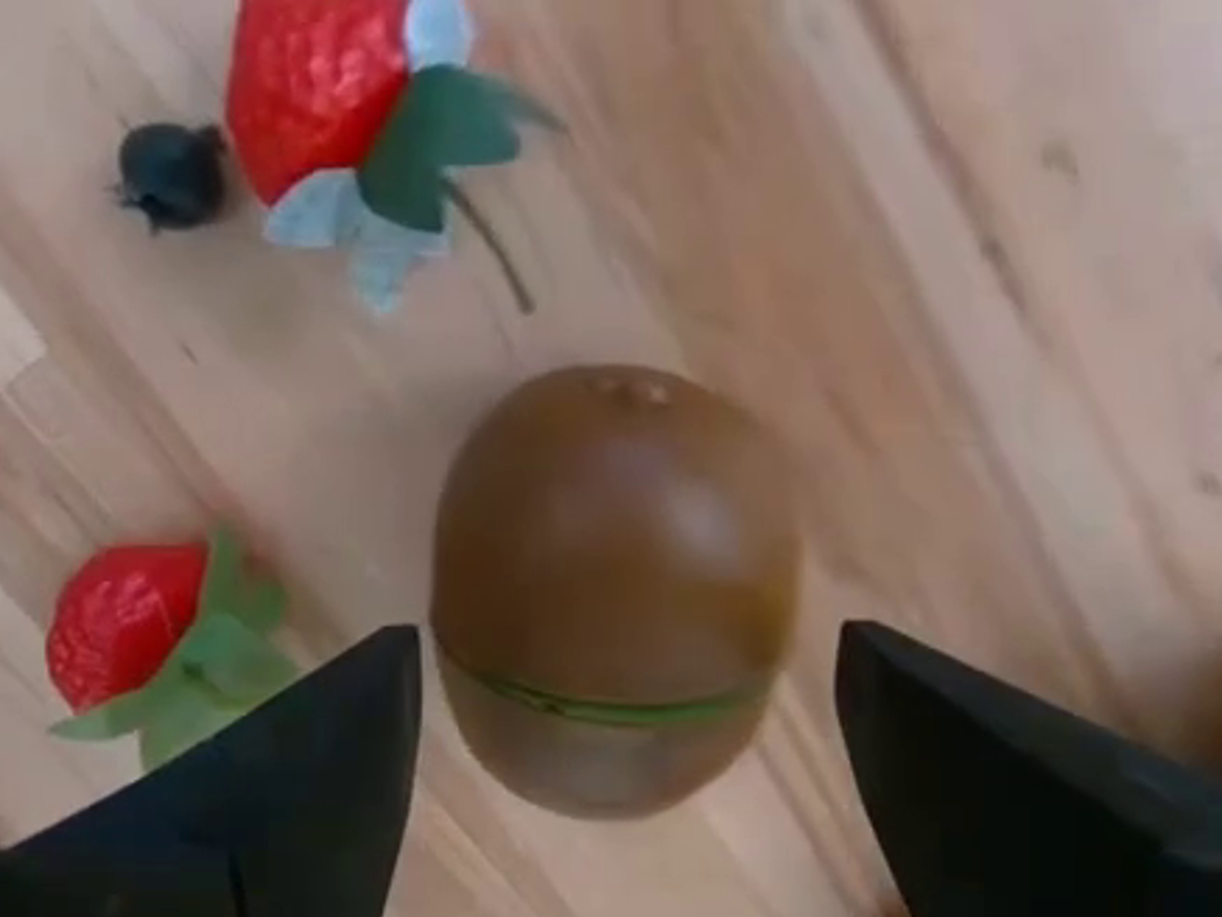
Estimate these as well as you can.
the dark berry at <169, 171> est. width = 0.6 inches
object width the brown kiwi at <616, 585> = 1.9 inches
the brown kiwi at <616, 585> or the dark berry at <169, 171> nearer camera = the brown kiwi
